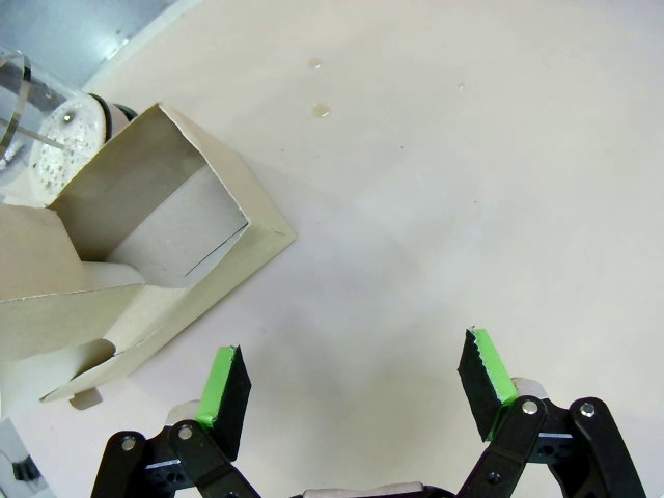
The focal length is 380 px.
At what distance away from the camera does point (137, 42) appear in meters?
0.282

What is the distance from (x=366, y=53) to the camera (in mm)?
250

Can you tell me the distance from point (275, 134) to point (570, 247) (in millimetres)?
221

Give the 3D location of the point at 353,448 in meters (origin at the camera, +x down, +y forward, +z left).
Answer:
(0.132, 0.234, -0.015)

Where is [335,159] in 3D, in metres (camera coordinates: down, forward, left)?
(-0.064, 0.248, -0.003)

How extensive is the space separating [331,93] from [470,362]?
0.206 meters

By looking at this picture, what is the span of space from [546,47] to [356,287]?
241mm

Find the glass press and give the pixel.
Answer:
(40, 126)

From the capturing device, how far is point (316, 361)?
241 millimetres

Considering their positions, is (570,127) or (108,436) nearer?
(570,127)

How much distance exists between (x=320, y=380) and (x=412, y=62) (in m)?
0.232

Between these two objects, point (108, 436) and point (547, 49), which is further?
point (108, 436)

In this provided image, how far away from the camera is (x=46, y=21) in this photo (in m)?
0.308

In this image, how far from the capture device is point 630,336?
0.210 meters

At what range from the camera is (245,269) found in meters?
0.226

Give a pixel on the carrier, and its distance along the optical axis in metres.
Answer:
[156, 239], 0.263 metres

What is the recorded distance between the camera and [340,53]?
0.253m

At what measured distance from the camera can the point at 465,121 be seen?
23.7 cm

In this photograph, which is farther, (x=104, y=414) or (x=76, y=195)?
(x=104, y=414)
